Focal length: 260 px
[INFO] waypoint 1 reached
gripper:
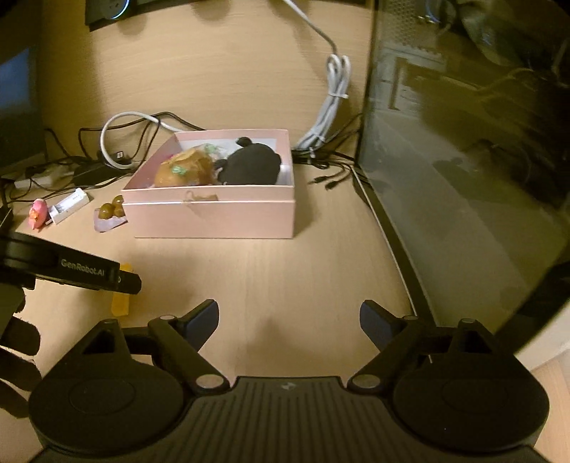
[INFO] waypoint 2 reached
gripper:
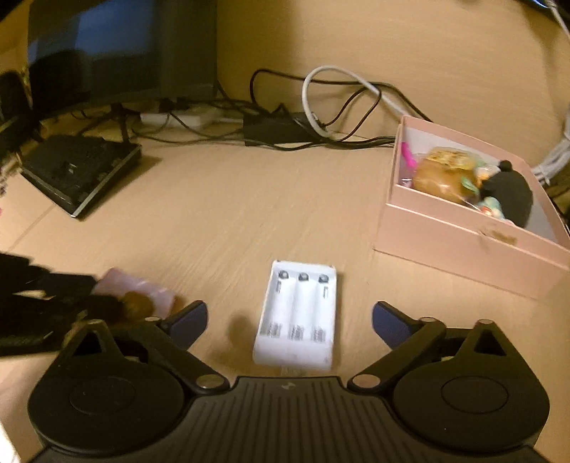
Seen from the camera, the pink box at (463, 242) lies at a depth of 7 in.
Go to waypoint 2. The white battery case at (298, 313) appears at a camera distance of 7 in.
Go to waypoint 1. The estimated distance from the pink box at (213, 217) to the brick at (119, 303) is 5 in.
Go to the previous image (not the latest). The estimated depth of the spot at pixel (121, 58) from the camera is 12 in.
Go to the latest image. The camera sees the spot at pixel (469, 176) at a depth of 8 in.
